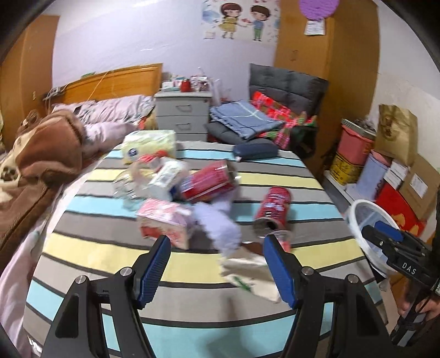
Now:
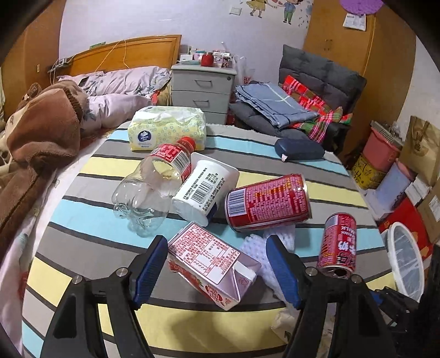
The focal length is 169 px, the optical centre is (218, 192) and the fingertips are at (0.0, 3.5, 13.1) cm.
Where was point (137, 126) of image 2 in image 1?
[126, 146]
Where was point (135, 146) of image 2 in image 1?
[126, 160]
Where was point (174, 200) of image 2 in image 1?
[149, 185]
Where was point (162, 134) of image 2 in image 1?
[145, 150]
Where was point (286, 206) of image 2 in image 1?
[213, 178]
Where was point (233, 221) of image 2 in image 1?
[185, 195]
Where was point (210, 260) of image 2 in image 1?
[162, 211]
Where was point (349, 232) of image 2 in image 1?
[278, 197]
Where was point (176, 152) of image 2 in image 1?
[151, 158]
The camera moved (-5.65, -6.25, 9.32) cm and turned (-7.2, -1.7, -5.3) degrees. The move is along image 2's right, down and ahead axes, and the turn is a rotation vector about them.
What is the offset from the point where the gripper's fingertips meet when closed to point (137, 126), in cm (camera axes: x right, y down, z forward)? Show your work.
Same point in image 1: (126, 146)
Lens distortion: too large to triangulate
Depth by eye ≈ 23.5 cm
Right of the camera ≈ -13.1 cm
Down from the camera ≈ -10.7 cm
Offset = (right, down, depth) - fingertips = (-13.1, -10.7, 23.5) - (0.0, 3.5, 13.1) = (-13.1, -14.2, 10.4) cm
Between the fingers? no
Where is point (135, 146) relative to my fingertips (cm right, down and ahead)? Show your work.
Same point in image 1: (126, 160)
Lens distortion: too large to triangulate
Depth by eye ≈ 25.6 cm
Right of the camera ≈ -14.1 cm
Down from the camera ≈ -7.8 cm
Offset = (right, down, depth) - fingertips = (-14.1, -7.8, 25.6) - (0.0, 3.5, 13.1) = (-14.1, -11.3, 12.5) cm
Between the fingers? no
